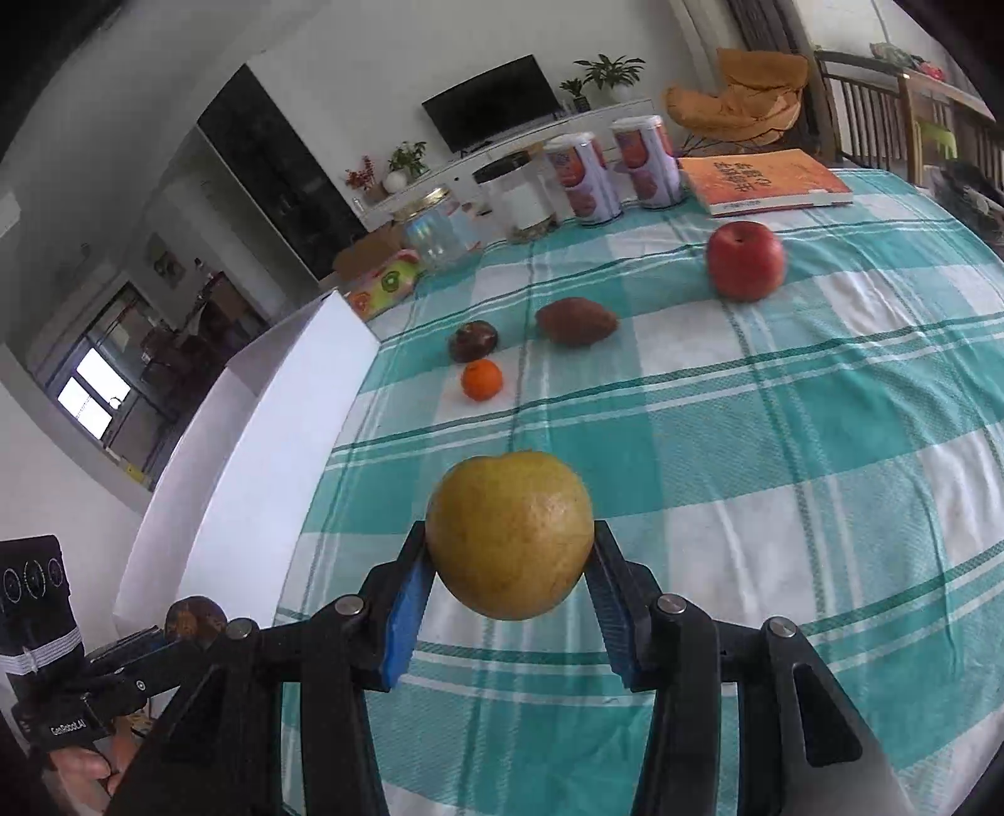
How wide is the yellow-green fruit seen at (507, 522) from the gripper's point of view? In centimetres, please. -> 4.4 cm
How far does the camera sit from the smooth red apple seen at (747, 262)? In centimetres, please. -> 22.0 cm
